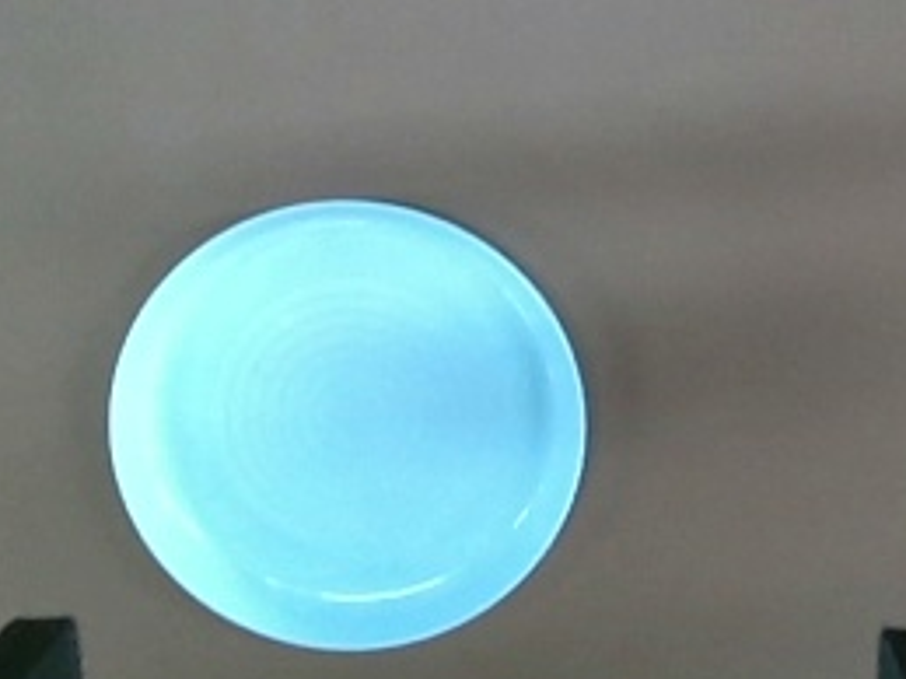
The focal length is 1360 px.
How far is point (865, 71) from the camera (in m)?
0.532
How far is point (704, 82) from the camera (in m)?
0.530
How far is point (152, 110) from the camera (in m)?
0.521
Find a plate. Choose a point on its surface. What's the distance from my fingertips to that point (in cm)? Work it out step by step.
Where the fingertips would meet: pixel (493, 663), depth ≈ 16.4 cm
Plate: pixel (351, 425), depth ≈ 54.3 cm
Ahead = object depth - fingertip depth = 54.3 - 16.4 = 37.9 cm
Right of the fingertips ≈ -8.2 cm
Down from the fingertips ≈ 4.3 cm
Straight-line distance = sqrt(ahead^2 + right^2 + down^2) = sqrt(37.9^2 + (-8.2)^2 + 4.3^2) = 39.0 cm
